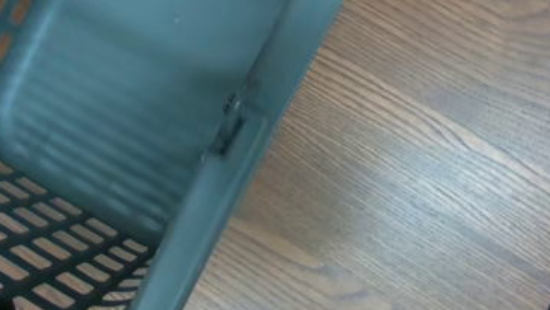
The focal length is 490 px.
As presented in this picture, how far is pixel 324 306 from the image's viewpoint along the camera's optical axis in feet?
1.409

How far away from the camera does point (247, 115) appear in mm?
151

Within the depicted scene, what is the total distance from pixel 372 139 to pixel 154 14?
228mm

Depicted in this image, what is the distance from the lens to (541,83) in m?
0.412

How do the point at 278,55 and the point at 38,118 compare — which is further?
the point at 38,118

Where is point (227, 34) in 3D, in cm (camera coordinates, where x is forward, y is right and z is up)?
(44.0, -4.3, 10.8)

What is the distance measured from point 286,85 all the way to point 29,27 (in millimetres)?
392

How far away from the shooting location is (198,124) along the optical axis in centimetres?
44.1

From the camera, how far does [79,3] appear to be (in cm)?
45.8

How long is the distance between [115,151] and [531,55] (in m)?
0.374

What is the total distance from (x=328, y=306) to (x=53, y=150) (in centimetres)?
29.0

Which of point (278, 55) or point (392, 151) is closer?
point (278, 55)

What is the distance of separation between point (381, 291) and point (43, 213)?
288mm

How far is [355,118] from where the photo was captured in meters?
0.429

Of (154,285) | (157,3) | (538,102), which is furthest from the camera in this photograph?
(157,3)

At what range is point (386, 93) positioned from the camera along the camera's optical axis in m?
0.427

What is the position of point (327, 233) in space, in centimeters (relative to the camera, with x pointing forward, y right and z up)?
(43.0, 4.6, -6.9)

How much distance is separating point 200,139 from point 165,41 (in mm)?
96

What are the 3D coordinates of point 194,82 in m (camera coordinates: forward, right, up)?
(0.443, -0.073, 0.065)

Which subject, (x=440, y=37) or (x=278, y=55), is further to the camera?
(x=440, y=37)

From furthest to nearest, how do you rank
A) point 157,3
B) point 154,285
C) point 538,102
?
point 157,3 > point 538,102 > point 154,285

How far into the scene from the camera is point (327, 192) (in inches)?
16.97

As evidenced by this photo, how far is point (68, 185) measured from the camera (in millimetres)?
452
